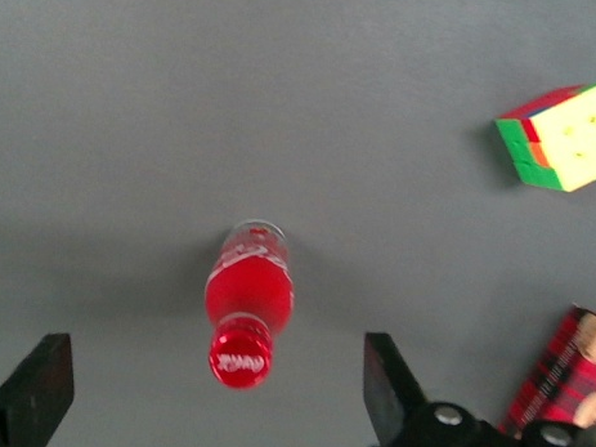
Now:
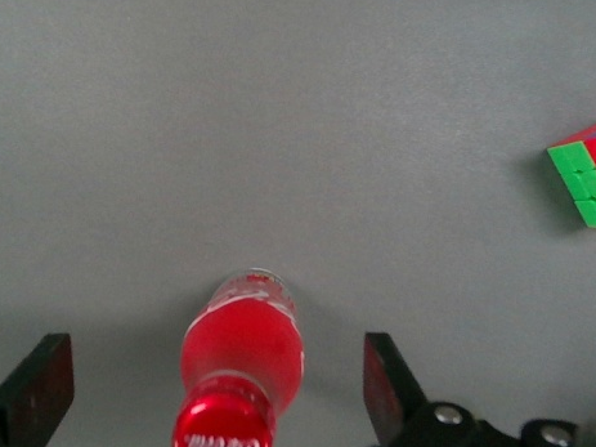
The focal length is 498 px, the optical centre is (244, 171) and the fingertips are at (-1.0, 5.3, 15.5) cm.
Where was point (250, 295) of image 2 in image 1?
[253, 252]
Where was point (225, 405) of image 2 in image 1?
[241, 336]
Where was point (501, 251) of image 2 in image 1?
[453, 203]
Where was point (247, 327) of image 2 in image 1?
[253, 280]
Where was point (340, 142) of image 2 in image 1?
[325, 115]
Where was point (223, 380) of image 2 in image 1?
[239, 320]
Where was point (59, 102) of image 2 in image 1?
[86, 84]
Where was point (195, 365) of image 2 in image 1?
[217, 307]
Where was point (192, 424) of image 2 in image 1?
[220, 348]
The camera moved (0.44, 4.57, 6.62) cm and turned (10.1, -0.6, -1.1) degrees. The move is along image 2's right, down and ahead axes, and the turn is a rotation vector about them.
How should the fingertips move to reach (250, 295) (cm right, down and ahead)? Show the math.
Same point in image 1: (253, 252)
Lens distortion: small
With the camera's turn undone = (253, 252) rotated by (-10.1, 0.6, 1.1) degrees = (256, 346)
Disparity in y = 346 - 295 = 51 px
Pixels from centre = 346 - 171 = 175 px
Depth = (focal length * move down - pixels from centre * move ahead) / disparity = (498 * 4.57 - 175 * 6.62) / 51 = (2275.86 - 1158.5) / 51 = 1117.36 / 51 = 21.9 cm
Right of the camera = (x - centre x) * depth / focal length = (250 - 244) * 21.9 / 498 = 0.3 cm
Down from the camera = (y - centre y) * depth / focal length = (295 - 171) * 21.9 / 498 = 5.5 cm
From the fingertips = (right, down, depth) - fingertips = (0.3, 5.5, 21.9) - (-1.0, 5.3, 15.5) = (1.3, 0.2, 6.4) cm
Between the fingers? no
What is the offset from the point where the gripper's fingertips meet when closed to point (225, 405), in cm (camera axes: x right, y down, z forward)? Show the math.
Same point in image 1: (241, 336)
Lens distortion: small
With the camera's turn undone = (241, 336) rotated by (-10.1, 0.6, 1.1) degrees = (242, 441)
Disparity in y = 441 - 405 = 36 px
Pixels from centre = 441 - 171 = 270 px
Depth = (focal length * move down - pixels from centre * move ahead) / disparity = (498 * 4.57 - 270 * 6.62) / 36 = (2275.86 - 1787.4) / 36 = 488.46 / 36 = 13.6 cm
Right of the camera = (x - centre x) * depth / focal length = (225 - 244) * 13.6 / 498 = -0.5 cm
Down from the camera = (y - centre y) * depth / focal length = (405 - 171) * 13.6 / 498 = 6.4 cm
From the fingertips = (right, down, depth) - fingertips = (-0.5, 6.4, 13.6) - (-1.0, 5.3, 15.5) = (0.5, 1.1, -1.9) cm
Between the fingers? yes
